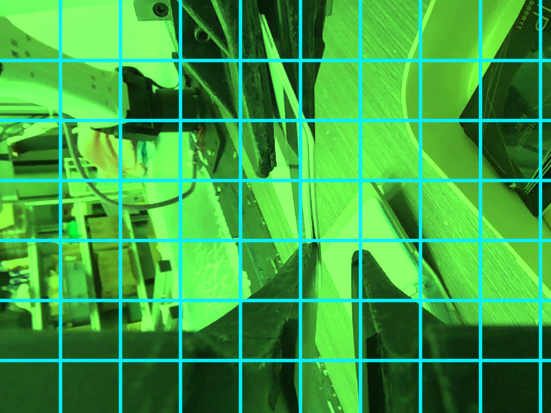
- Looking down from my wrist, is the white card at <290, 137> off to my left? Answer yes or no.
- yes
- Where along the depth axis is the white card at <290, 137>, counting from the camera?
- I'd say 5.3 inches.
